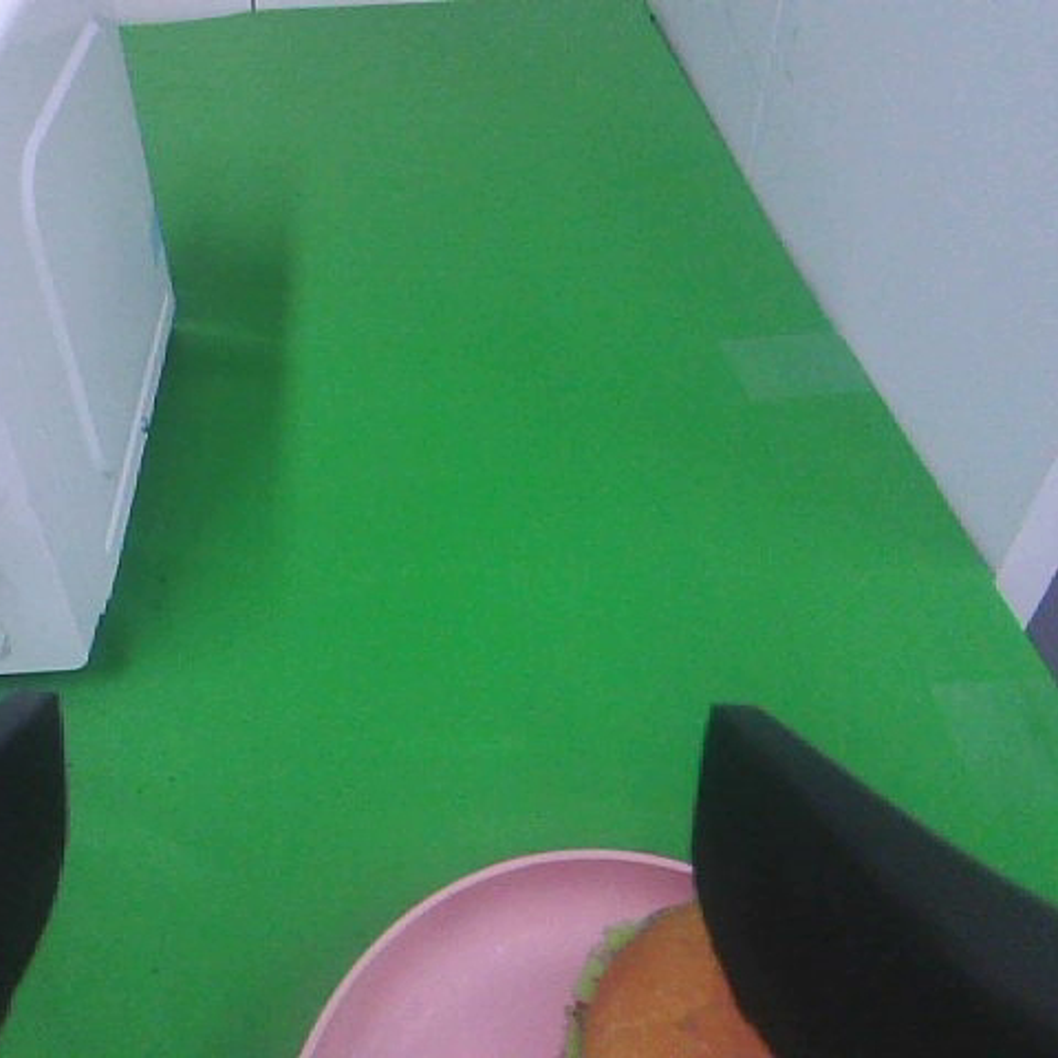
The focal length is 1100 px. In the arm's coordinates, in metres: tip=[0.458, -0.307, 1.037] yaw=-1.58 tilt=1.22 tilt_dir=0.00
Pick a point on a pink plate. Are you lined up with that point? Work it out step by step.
Pink plate: pixel (455, 973)
Going straight down, the gripper lands: below the picture
Gap right in the picture ≈ 0.020 m
Gap up in the picture ≈ 0.102 m
Picture right, in the arm's axes = (cos(yaw), sin(yaw)) = (cos(-1.58), sin(-1.58)) = (-0.009, -1.000)
Picture up, in the arm's axes = (-sin(yaw), cos(yaw)) = (1.000, -0.009)
Move = gap right × picture right + gap up × picture up = 0.020 × (-0.009, -1.000) + 0.102 × (1.000, -0.009) = (0.102, -0.021) m
New position = tip + move = (0.458, -0.307) + (0.102, -0.021) = (0.560, -0.328) m
Distance to move = √(0.102² + (-0.021)²) = 0.104 m
Lined up (within 0.02 m)? 0.104 ≥ 0.02, so no
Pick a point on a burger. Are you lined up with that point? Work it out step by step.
Burger: pixel (664, 1003)
Going straight down, the gripper lands: below the picture
Gap right in the picture ≈ 0.068 m
Gap up in the picture ≈ 0.056 m
Picture right, in the arm's axes = (cos(yaw), sin(yaw)) = (cos(-1.58), sin(-1.58)) = (-0.009, -1.000)
Picture up, in the arm's axes = (-sin(yaw), cos(yaw)) = (1.000, -0.009)
Move = gap right × picture right + gap up × picture up = 0.068 × (-0.009, -1.000) + 0.056 × (1.000, -0.009) = (0.055, -0.069) m
New position = tip + move = (0.458, -0.307) + (0.055, -0.069) = (0.513, -0.376) m
Distance to move = √(0.055² + (-0.069)²) = 0.088 m
Lined up (within 0.02 m)? 0.088 ≥ 0.02, so no
